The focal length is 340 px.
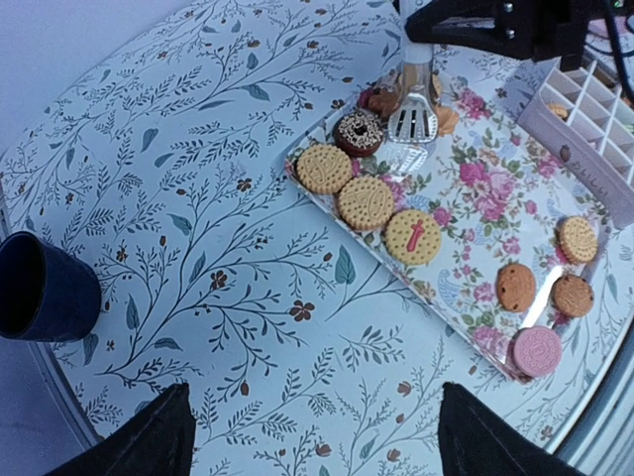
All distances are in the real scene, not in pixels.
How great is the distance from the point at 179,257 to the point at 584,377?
0.40 meters

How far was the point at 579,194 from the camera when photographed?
0.929 ft

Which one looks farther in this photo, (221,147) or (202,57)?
(202,57)

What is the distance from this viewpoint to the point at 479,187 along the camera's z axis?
29.1cm

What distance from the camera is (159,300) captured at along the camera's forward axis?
0.27 meters

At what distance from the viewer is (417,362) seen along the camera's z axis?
24.9cm

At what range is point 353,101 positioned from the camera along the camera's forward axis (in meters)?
0.33

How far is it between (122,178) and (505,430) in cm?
37.2

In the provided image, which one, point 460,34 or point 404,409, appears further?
point 404,409

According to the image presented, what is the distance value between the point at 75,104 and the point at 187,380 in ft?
1.28

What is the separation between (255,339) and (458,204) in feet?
0.69

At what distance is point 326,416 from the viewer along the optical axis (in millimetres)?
238

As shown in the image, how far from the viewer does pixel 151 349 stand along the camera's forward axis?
0.853 ft

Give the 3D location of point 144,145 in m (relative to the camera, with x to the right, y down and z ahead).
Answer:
(-0.186, -0.097, 0.329)

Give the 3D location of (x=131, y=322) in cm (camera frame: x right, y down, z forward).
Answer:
(-16.6, 8.0, 26.8)

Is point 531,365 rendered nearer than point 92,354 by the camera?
Yes

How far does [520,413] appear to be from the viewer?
22.6cm

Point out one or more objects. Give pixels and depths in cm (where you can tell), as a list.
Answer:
- dark blue cup [40, 298]
- dark brown sprinkled cookie [357, 132]: 29.6 cm
